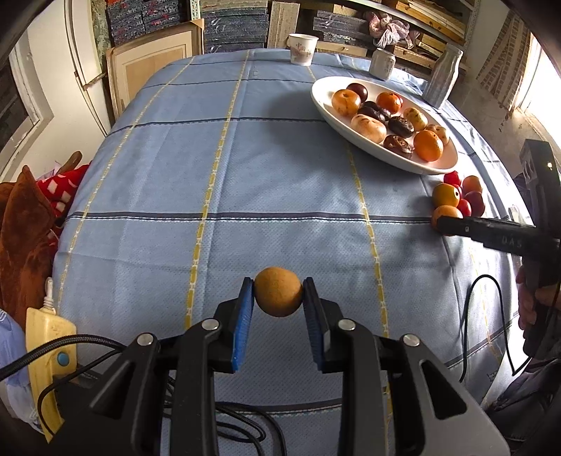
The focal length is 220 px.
Operator: What's the depth to the paper cup seen at (302, 49)? Reply in plain English.
Robot: Approximately 37.8 cm.
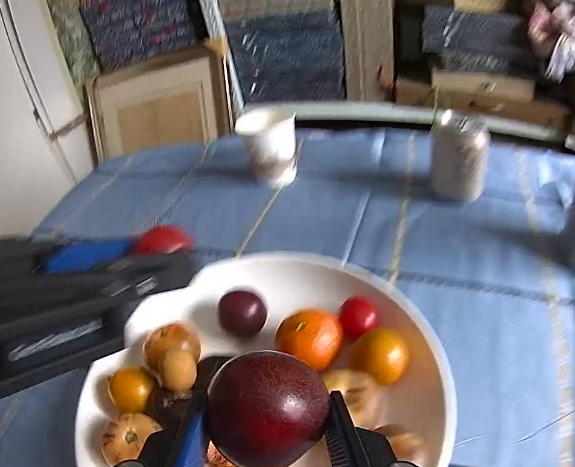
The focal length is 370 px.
Operator: What's the depth to point (41, 324)? Reply in plain English.
Robot: Approximately 7.0 cm.
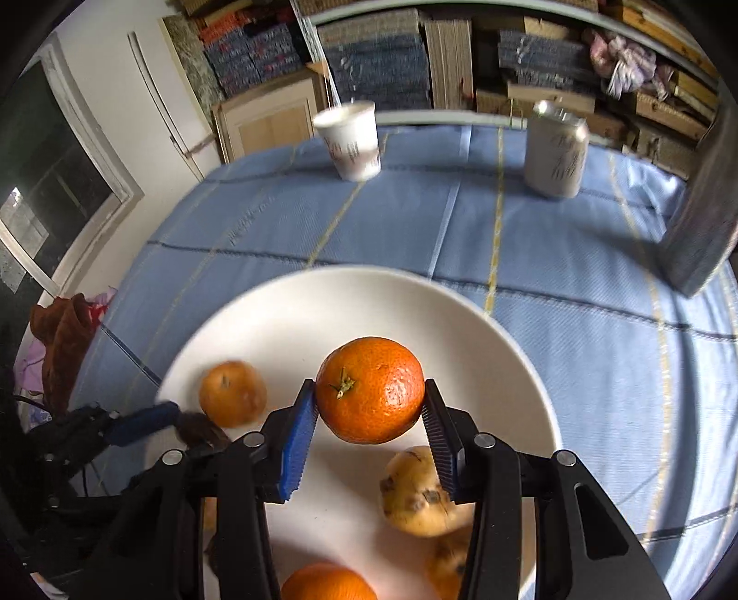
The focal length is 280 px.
Operator: What's the depth to the bright orange dimpled mandarin seen at (370, 389)? Reply in plain English.
Robot: Approximately 10.0 cm.
